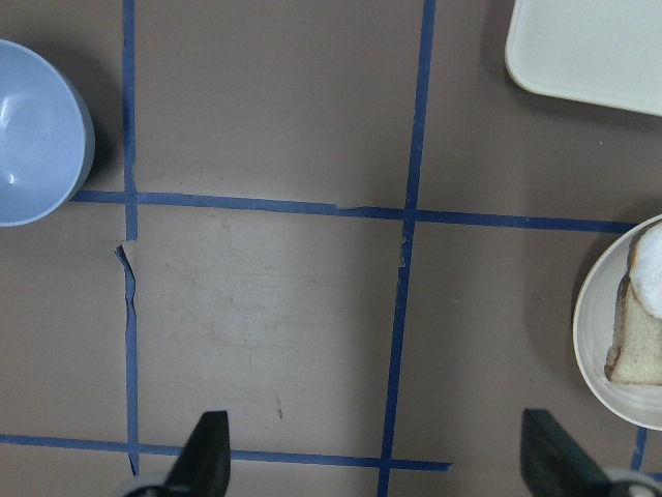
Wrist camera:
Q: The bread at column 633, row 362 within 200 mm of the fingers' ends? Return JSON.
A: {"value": false}
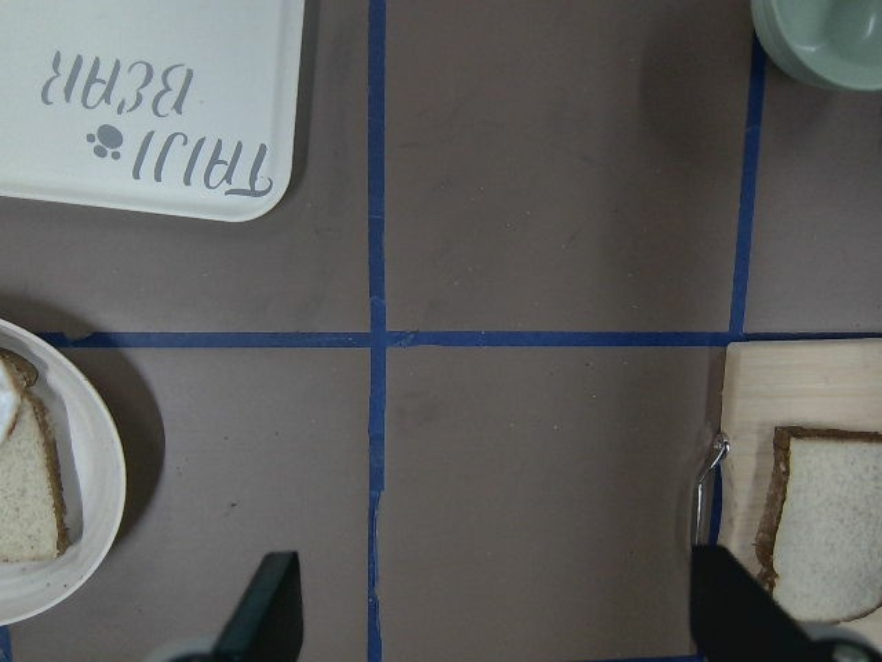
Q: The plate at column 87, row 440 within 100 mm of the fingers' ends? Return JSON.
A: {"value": false}
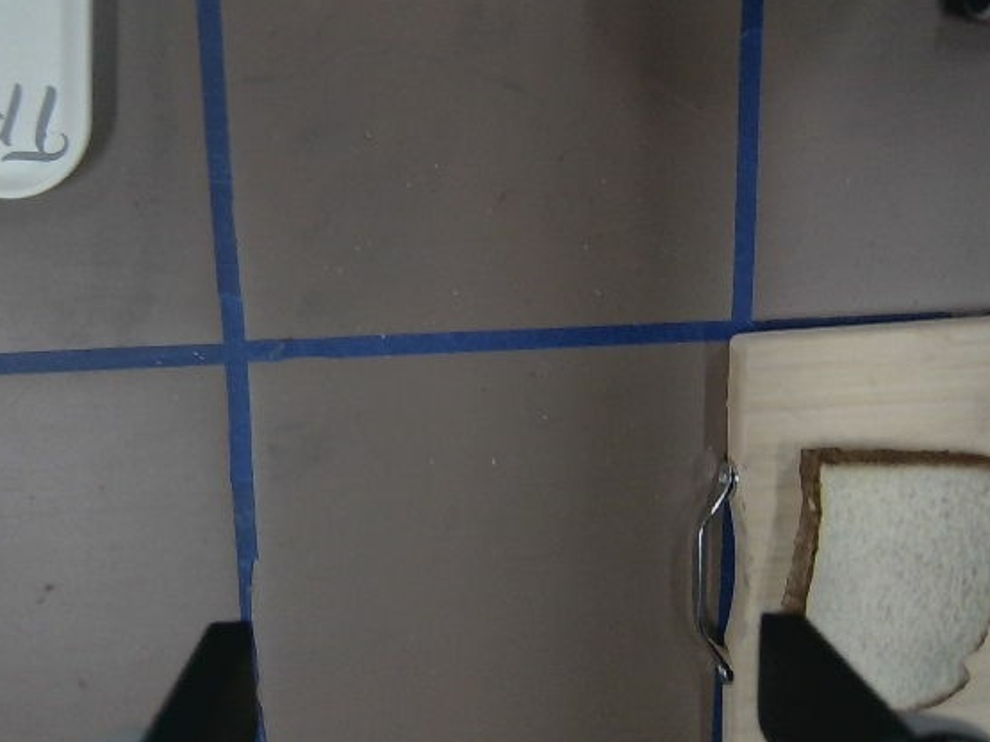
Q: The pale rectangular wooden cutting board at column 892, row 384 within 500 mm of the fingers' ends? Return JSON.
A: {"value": true}
